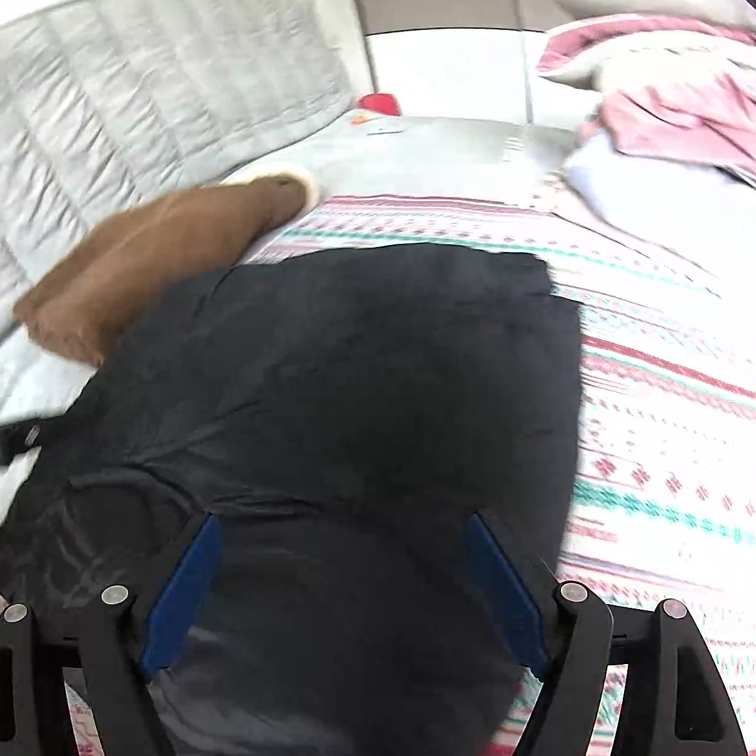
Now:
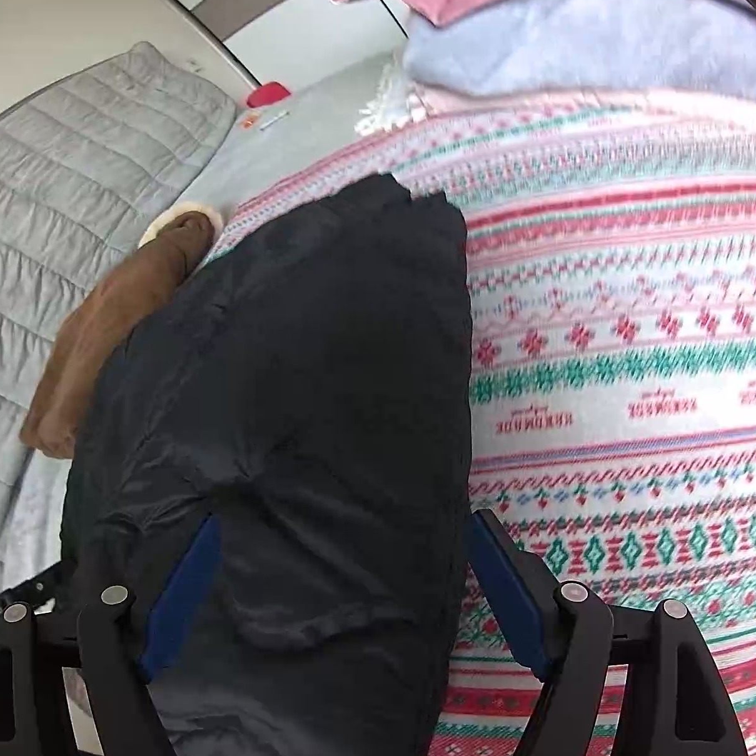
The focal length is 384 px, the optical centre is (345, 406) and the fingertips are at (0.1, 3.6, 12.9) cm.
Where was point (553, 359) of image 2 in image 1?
[616, 486]
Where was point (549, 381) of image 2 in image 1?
[609, 502]
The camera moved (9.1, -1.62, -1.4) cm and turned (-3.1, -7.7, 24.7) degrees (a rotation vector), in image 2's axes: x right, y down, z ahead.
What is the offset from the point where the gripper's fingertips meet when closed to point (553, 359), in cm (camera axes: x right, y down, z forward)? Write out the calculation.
Match in image 1: (616, 486)
Lens distortion: too large to triangulate
Estimated depth ≈ 19.1 cm
Right of the camera ≈ 11.7 cm
Down from the camera ≈ -2.6 cm
From the fingertips = (right, down, depth) - fingertips = (11.7, -2.6, 19.1) - (0.1, 3.6, 12.9) = (11.6, -6.2, 6.2) cm
Between the fingers? no
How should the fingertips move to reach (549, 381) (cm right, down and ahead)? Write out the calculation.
Match in image 1: (609, 502)
Lens distortion: too large to triangulate
Estimated depth ≈ 18.8 cm
Right of the camera ≈ 11.2 cm
Down from the camera ≈ -1.4 cm
From the fingertips = (right, down, depth) - fingertips = (11.2, -1.4, 18.8) - (0.1, 3.6, 12.9) = (11.1, -5.0, 5.9) cm
Between the fingers? no
